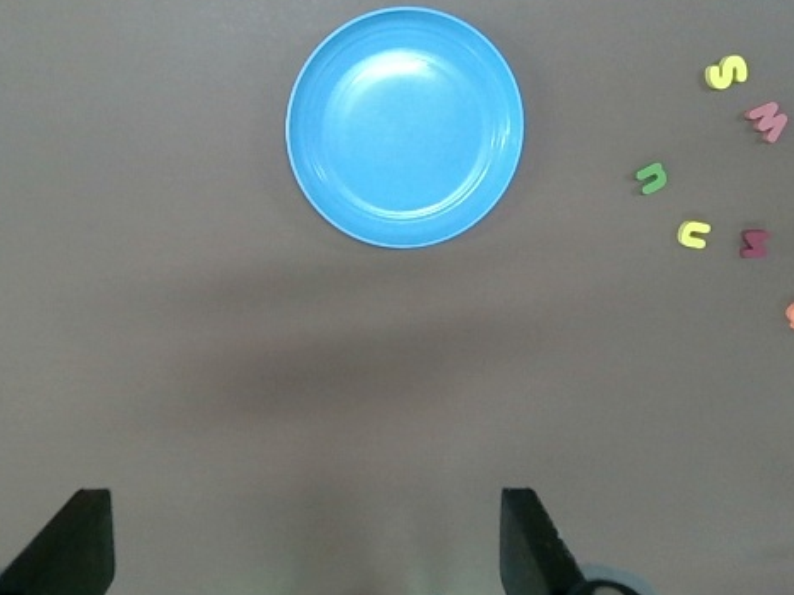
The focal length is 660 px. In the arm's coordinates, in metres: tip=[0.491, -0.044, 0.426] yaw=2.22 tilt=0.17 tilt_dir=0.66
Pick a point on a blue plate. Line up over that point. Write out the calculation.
Blue plate: at (407, 119)
Where the gripper would land: (336, 203)
Offset right in the picture ≈ 0.061 m
Offset up in the picture ≈ 0.069 m
Picture right, in the arm's axes = (cos(yaw), sin(yaw)) = (cos(2.22), sin(2.22)) = (-0.605, 0.797)
Picture up, in the arm's axes = (-sin(yaw), cos(yaw)) = (-0.797, -0.605)
Move = offset right · picture right + offset up · picture up = 0.061 · (-0.605, 0.797) + 0.069 · (-0.797, -0.605) = (-0.092, 0.007) m
Target = tip + move = (0.491, -0.044) + (-0.092, 0.007) = (0.399, -0.037) m
Length of the move = √((-0.092)² + 0.007²) = 0.092 m
Already lined up (within 0.02 m)? 0.092 ≥ 0.02, so no
